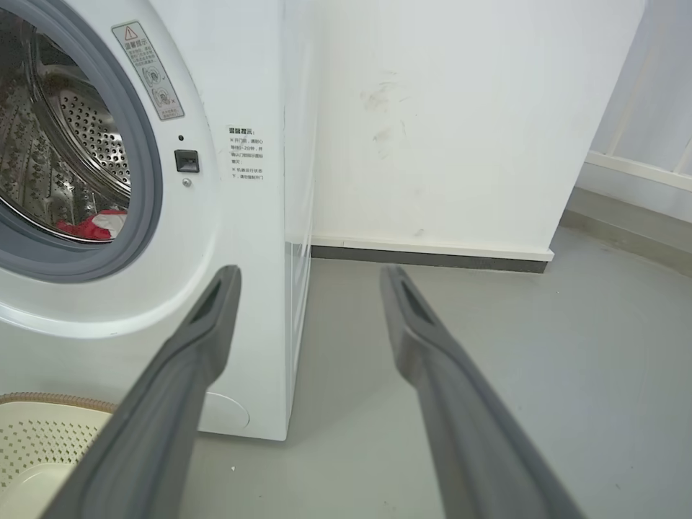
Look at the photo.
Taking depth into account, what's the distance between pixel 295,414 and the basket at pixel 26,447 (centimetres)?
The distance is about 43.1 cm.
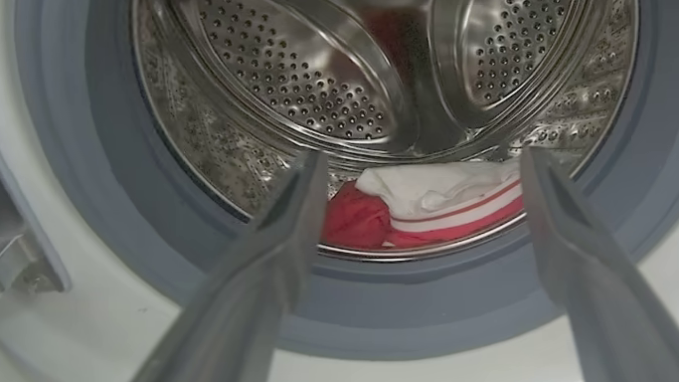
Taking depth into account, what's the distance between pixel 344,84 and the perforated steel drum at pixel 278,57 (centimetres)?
The distance is about 9.0 cm.
